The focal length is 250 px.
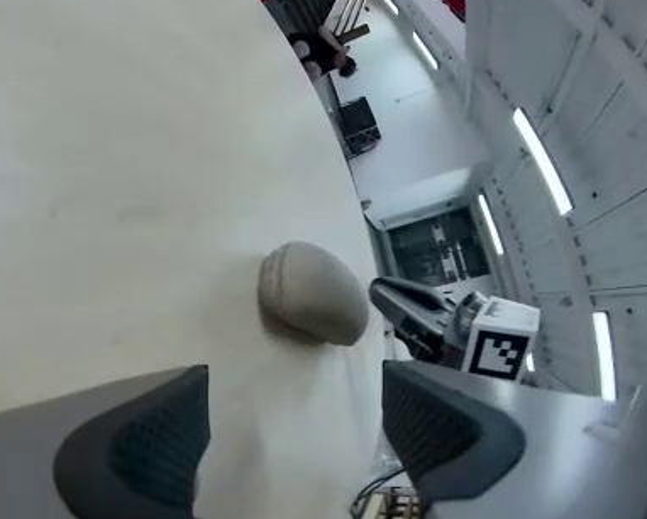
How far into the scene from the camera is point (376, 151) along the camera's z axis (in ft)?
16.200

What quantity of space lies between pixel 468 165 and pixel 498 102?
54.78 inches

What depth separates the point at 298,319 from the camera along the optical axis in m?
0.237

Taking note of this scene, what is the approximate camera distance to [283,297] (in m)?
0.223

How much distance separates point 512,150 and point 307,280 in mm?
4670

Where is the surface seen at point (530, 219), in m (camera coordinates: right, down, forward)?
(3.420, -0.597, 3.593)

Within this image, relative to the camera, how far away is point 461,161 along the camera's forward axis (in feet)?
14.188

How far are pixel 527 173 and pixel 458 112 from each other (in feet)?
6.376

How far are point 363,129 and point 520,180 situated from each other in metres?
2.896

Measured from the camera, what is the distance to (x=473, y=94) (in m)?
3.651

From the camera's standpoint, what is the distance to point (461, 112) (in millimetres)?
4238

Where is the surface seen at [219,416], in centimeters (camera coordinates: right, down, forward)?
(-6.7, 10.7, 14.9)

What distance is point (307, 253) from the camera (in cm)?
24.6

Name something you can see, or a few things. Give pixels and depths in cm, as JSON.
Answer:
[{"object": "case", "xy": [309, 290], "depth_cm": 23.6}]

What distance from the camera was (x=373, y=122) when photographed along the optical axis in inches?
175.09
